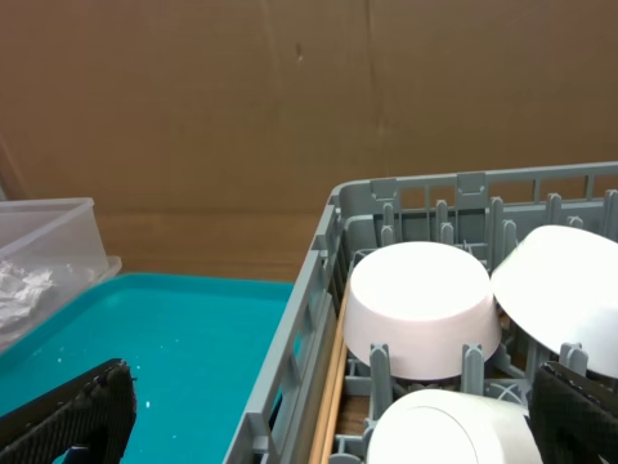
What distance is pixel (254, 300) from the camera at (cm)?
~46 cm.
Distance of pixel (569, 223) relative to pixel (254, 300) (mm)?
~330 mm.
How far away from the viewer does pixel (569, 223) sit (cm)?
~39 cm.
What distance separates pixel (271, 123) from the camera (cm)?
~63 cm.
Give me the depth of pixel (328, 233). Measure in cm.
~37 cm.
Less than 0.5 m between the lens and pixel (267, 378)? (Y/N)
Y.
